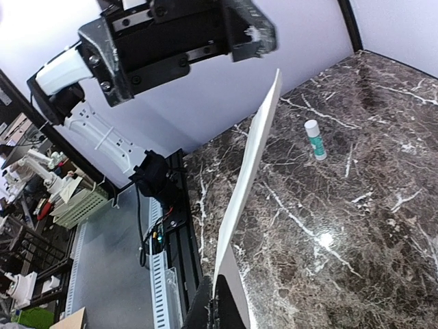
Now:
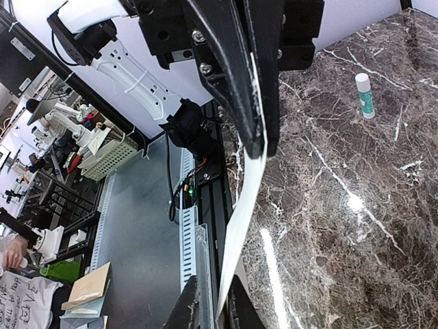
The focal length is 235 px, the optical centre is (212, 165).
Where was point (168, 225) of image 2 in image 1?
[139, 270]
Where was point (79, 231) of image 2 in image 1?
[53, 277]
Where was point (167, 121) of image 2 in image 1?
[134, 171]
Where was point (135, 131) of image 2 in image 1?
[106, 181]
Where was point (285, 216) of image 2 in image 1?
[247, 255]
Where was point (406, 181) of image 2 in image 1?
[358, 213]
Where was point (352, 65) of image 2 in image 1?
[306, 111]
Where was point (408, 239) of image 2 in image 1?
[364, 264]
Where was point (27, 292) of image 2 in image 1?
out of view
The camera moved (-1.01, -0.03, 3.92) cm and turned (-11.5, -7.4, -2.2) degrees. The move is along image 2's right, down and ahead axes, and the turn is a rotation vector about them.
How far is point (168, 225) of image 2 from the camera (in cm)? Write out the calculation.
In image 1: (139, 270)
Lens distortion: too large to triangulate
Depth ~ 51.1 cm
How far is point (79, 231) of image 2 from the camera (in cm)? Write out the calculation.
In image 1: (53, 277)
Lens distortion: too large to triangulate
Depth ~ 72.6 cm
